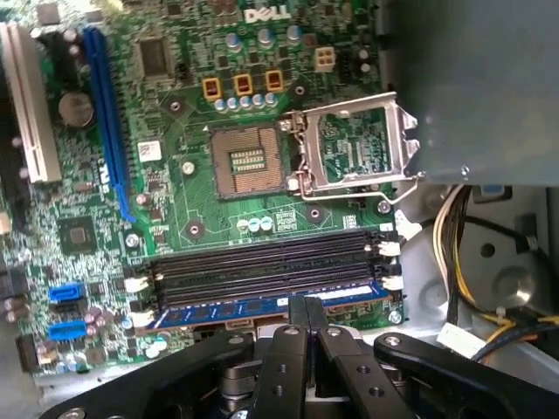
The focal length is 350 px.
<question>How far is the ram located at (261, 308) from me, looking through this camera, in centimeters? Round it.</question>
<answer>20 cm</answer>
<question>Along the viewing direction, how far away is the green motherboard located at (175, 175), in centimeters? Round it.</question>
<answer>21 cm</answer>
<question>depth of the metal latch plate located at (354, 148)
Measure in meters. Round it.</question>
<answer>0.21 m</answer>
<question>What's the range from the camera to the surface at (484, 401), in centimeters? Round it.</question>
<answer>8 cm</answer>
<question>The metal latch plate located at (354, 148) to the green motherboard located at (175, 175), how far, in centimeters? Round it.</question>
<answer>11 cm</answer>
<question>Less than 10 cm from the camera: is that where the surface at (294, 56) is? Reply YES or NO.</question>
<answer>NO</answer>
